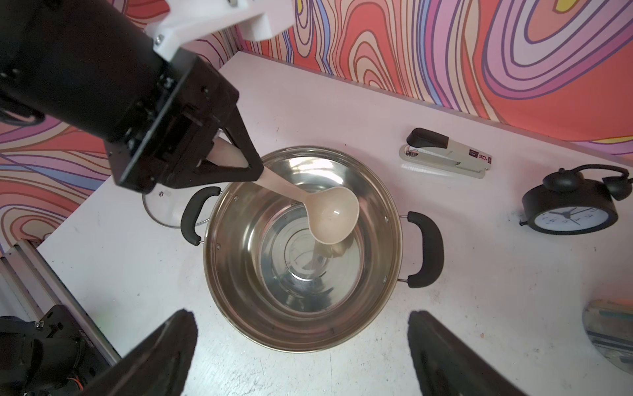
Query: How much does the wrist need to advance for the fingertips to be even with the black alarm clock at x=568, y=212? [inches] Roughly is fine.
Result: 8 in
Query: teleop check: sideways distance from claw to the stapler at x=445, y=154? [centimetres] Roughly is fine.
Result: right by 26 cm
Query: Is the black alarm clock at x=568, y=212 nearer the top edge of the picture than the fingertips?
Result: yes
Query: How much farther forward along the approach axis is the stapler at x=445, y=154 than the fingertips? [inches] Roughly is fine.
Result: 13 in
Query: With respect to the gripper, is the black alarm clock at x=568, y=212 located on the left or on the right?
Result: right
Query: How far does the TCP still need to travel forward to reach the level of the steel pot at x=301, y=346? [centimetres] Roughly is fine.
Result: 9 cm
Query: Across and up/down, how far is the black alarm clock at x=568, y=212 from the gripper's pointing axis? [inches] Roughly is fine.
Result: right by 15 in, down by 3 in
